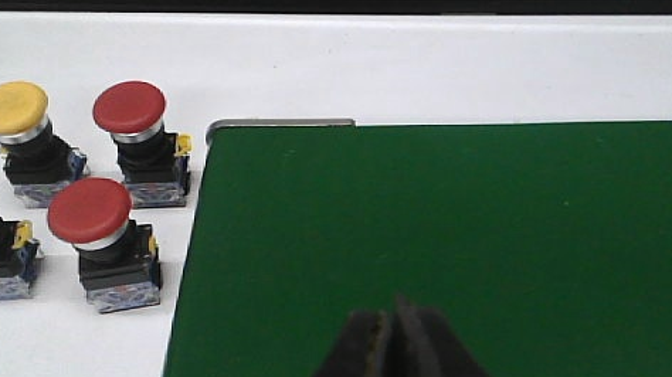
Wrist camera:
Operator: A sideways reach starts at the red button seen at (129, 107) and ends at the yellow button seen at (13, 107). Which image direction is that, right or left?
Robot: left
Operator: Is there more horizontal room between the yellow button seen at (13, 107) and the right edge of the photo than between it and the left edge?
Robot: yes
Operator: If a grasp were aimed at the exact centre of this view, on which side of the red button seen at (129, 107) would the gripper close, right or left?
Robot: right
